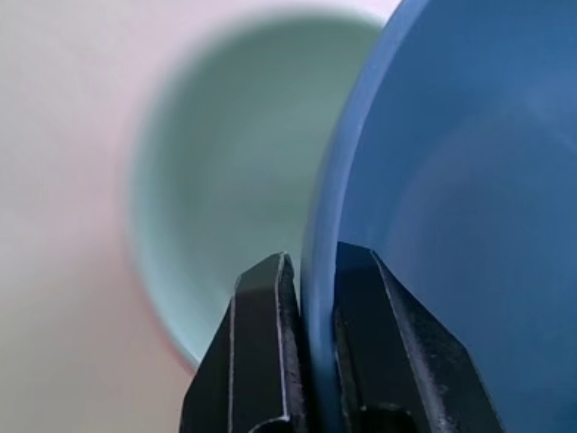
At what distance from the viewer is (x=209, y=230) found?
203 mm

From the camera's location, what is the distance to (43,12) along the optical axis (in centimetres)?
22.6

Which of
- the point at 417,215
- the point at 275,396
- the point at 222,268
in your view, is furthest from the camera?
the point at 222,268

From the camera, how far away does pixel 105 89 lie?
22.4 centimetres

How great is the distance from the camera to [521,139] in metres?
0.132

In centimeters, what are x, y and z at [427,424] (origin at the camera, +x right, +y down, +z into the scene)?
(1.4, 2.2, 6.0)

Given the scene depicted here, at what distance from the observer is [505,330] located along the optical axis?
0.136 m

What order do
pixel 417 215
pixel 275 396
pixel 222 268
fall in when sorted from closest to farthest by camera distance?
1. pixel 275 396
2. pixel 417 215
3. pixel 222 268

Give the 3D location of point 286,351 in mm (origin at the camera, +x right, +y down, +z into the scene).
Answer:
(0, 17, 71)

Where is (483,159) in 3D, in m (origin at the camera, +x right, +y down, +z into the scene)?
(0.042, -0.012, 0.130)

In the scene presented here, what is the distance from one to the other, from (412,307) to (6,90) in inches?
7.71

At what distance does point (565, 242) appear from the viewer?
0.139m

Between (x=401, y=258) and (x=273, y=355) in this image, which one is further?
(x=401, y=258)

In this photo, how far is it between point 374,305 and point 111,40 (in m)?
0.195

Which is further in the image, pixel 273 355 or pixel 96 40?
pixel 96 40

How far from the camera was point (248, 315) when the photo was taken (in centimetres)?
7.5

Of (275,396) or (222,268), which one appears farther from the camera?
(222,268)

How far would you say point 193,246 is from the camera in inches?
7.85

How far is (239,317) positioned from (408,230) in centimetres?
6.2

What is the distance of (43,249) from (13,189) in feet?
0.083

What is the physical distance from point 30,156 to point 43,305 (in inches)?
2.18

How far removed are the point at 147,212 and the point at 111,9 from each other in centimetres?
9.6

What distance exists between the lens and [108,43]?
0.230 meters
